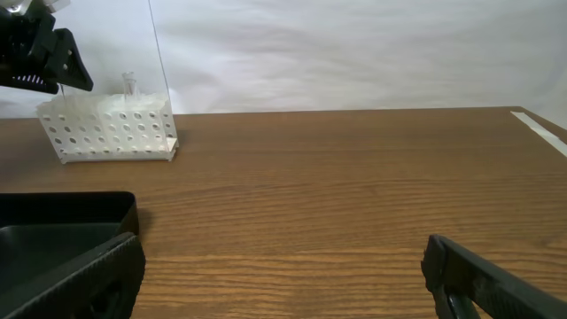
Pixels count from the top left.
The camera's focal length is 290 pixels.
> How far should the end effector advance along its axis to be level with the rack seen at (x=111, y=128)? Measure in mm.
The rack seen at (x=111, y=128) is 337 millimetres ahead.
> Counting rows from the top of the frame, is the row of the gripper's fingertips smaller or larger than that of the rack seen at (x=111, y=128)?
The row number is larger for the gripper's fingertips.
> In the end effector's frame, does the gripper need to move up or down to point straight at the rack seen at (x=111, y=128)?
Go down.
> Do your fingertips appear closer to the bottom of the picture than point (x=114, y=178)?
Yes.
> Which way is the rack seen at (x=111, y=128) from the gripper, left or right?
Left, I think.
